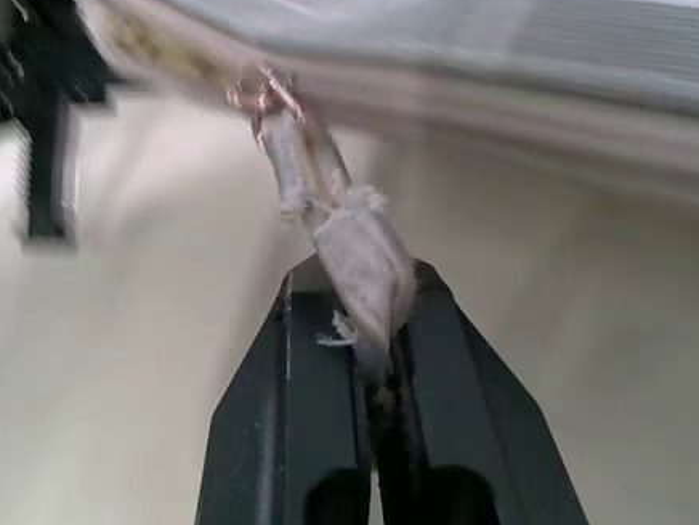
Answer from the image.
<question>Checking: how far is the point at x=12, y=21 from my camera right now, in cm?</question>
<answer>15.7</answer>
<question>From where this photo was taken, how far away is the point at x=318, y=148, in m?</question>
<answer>0.088</answer>
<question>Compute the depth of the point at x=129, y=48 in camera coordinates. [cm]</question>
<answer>12.0</answer>
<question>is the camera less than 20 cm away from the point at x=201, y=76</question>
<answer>yes</answer>
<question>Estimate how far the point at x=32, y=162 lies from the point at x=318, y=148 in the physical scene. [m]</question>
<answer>0.109</answer>
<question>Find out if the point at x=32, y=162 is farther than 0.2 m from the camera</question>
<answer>no</answer>
